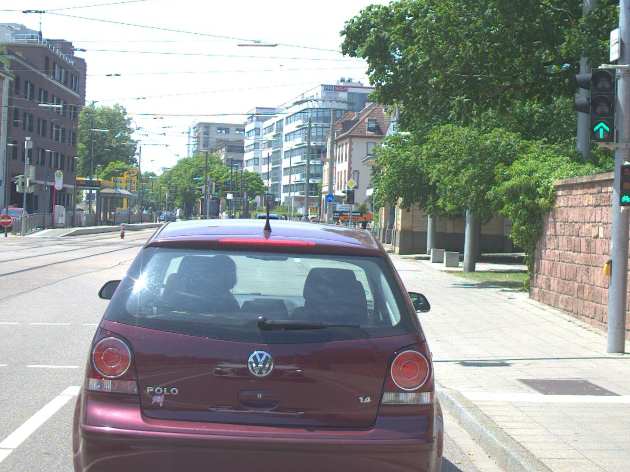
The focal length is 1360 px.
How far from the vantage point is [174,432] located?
5518mm

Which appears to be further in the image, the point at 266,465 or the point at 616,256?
the point at 616,256

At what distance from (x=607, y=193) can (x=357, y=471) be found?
14271 millimetres

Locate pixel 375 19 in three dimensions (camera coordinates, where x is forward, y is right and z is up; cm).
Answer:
(2878, 128, 455)

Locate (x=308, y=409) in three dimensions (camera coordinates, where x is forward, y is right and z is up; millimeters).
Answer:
(5521, -28, -701)

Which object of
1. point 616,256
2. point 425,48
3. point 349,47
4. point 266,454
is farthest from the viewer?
point 349,47

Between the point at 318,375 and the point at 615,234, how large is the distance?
13676 mm

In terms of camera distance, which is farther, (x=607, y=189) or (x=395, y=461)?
(x=607, y=189)

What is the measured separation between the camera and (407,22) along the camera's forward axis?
2688 cm

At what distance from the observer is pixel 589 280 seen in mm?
20070

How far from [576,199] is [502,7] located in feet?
14.9

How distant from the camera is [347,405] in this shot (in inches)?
219

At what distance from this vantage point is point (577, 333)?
1808 centimetres

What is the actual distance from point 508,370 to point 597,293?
601 cm

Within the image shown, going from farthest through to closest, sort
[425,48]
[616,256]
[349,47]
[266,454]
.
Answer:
[349,47], [425,48], [616,256], [266,454]

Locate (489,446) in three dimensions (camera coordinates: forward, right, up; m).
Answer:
(9.28, 1.19, -1.42)

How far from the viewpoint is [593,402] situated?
36.0 ft

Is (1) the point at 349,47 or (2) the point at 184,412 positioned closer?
(2) the point at 184,412

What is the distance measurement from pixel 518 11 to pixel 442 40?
12.6 feet

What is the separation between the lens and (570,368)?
45.5 feet

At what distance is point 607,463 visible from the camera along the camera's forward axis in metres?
7.97

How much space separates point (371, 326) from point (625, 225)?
511 inches

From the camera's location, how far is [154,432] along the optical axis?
215 inches
